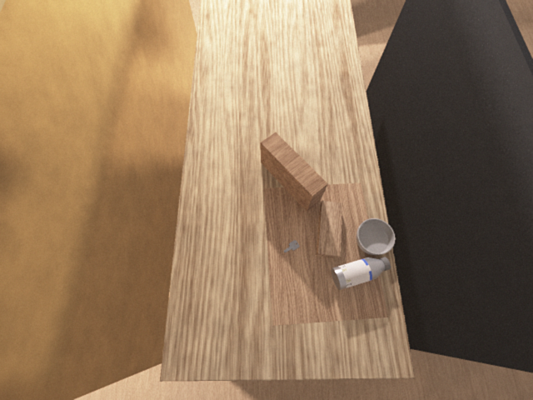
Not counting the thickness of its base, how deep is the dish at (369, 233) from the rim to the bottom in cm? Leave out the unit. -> 2.6
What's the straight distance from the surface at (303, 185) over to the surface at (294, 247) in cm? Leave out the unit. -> 16.0
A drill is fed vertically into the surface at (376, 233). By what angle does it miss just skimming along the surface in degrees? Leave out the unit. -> 90
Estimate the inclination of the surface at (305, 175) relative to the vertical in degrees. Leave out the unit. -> 90
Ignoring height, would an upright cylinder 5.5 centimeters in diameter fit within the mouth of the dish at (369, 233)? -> Yes.
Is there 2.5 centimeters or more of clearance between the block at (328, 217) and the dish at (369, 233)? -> Yes.
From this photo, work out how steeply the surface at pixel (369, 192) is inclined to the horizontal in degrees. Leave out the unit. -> 0
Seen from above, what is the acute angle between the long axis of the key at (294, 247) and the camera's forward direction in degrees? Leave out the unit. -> 58
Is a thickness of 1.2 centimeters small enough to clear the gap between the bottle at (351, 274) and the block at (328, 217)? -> Yes.
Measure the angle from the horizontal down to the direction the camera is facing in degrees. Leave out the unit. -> 68
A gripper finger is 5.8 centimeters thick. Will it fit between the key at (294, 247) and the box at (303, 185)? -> Yes.
